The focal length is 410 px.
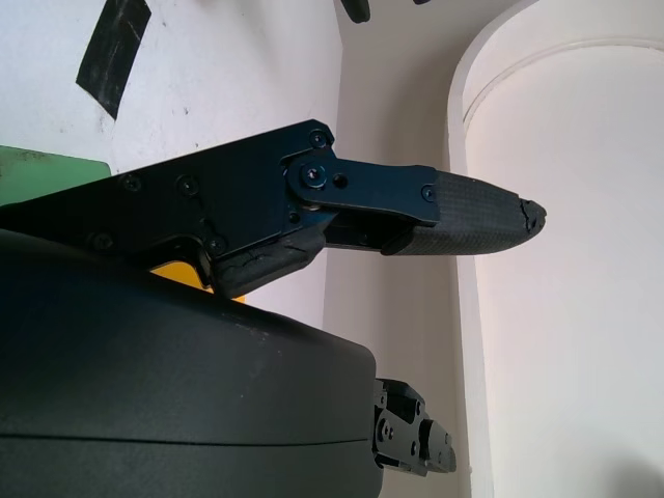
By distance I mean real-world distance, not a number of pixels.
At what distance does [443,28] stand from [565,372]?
40.47 inches

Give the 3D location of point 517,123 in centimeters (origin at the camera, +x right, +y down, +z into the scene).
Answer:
(51.2, -36.7, 117.8)

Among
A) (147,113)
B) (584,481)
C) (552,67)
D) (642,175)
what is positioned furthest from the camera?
(552,67)

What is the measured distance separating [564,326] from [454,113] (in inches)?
24.43

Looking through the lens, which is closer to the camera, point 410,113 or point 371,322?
point 371,322

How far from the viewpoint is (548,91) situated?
1.201 m

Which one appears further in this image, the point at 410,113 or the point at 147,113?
the point at 410,113

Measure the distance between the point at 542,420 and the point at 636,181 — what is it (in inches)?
25.01

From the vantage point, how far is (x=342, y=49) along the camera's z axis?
1095 mm

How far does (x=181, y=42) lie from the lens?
0.285m

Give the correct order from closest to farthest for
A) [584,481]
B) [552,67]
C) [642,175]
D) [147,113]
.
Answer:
[147,113]
[584,481]
[642,175]
[552,67]

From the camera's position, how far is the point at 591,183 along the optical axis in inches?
39.57

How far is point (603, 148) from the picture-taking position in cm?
104.7

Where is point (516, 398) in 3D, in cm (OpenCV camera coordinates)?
(35.1, 29.7, 81.1)

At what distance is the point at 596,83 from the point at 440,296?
2.756ft

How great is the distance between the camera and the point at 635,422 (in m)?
0.788

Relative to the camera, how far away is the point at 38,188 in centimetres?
11.9

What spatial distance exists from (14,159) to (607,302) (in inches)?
40.18

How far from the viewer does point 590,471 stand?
77.1cm

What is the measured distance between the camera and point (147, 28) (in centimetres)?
24.8

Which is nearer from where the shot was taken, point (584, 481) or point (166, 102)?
point (166, 102)

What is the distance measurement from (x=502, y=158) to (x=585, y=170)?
20.5 cm

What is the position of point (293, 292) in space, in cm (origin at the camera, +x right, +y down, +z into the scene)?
(-6.6, 5.8, 57.1)
